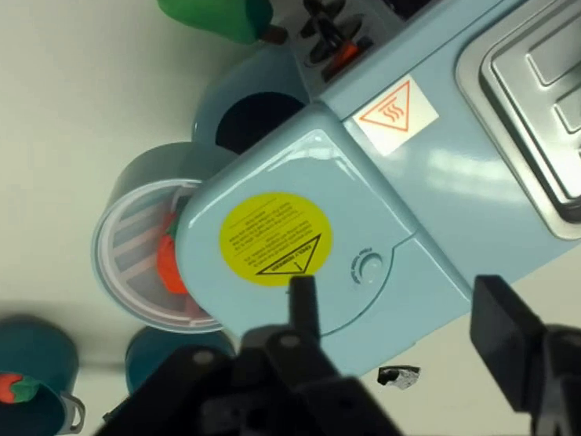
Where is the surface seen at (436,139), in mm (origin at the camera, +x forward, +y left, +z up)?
(311, -78, 42)

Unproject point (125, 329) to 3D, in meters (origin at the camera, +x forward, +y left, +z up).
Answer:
(0.628, 0.182, -0.123)

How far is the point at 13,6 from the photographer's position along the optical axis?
17.49 inches

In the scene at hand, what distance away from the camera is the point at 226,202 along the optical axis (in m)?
0.317

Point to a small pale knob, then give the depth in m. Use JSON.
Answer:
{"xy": [370, 268], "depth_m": 0.346}

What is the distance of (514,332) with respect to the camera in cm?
13.8

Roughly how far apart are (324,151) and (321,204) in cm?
3.2

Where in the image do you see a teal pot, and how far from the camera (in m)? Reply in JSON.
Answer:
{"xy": [9, 382], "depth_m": 0.596}

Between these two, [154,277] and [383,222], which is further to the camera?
[154,277]

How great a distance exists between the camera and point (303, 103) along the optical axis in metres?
0.455

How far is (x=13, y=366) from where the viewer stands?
1.837ft

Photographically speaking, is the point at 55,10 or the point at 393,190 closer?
the point at 393,190

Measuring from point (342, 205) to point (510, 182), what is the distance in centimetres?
9.6

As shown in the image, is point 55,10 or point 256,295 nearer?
point 256,295

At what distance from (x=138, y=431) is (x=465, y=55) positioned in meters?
0.251

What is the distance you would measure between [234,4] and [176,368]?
346 millimetres

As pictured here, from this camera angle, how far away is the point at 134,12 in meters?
0.452

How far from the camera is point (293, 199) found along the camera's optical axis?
318 mm

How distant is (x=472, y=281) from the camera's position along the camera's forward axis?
371mm
